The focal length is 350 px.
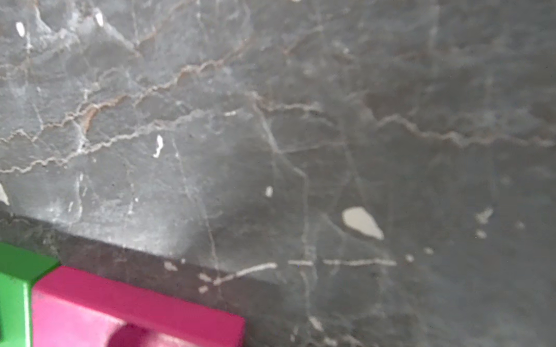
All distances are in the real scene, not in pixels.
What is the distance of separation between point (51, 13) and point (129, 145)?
0.137 feet

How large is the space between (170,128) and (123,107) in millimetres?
15

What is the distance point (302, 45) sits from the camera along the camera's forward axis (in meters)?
0.08

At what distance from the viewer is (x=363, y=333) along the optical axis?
0.310ft

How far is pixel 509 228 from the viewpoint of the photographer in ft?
0.28

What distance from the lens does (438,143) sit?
0.278 ft

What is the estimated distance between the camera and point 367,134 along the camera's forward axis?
0.280 ft

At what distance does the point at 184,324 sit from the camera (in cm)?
8.8

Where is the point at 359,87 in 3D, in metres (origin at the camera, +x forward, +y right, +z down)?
(0.084, 0.016, -0.017)

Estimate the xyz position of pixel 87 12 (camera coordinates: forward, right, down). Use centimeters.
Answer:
(8.5, -5.1, -4.1)

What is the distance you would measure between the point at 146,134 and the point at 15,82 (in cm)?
4.7

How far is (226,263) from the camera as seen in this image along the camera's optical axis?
0.10 metres

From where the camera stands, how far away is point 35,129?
0.09 metres
